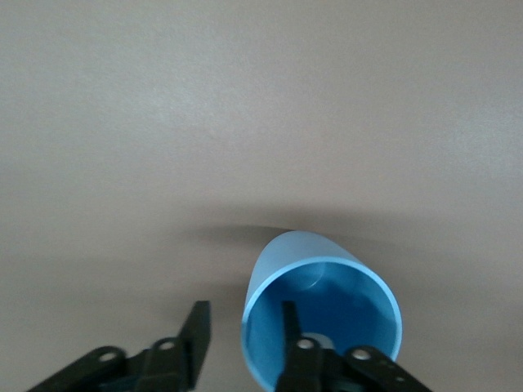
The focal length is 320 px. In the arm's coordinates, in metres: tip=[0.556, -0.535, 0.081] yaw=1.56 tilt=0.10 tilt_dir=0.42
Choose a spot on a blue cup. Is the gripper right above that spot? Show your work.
Blue cup: pixel (323, 323)
Going straight down, the gripper lands at: (244, 319)
Error right in the picture ≈ 0.051 m
Error up in the picture ≈ -0.030 m
Picture right, in the arm's axes = (cos(yaw), sin(yaw)) = (cos(1.56), sin(1.56)) = (0.011, 1.000)
Picture up, in the arm's axes = (-sin(yaw), cos(yaw)) = (-1.000, 0.011)
Move = error right × picture right + error up × picture up = 0.051 × (0.011, 1.000) + (-0.030) × (-1.000, 0.011) = (0.031, 0.051) m
Goal = tip + move = (0.556, -0.535) + (0.031, 0.051) = (0.587, -0.484) m
Distance to move = √(0.031² + 0.051²) = 0.060 m
Lined up (within 0.02 m)? 0.060 ≥ 0.02, so no
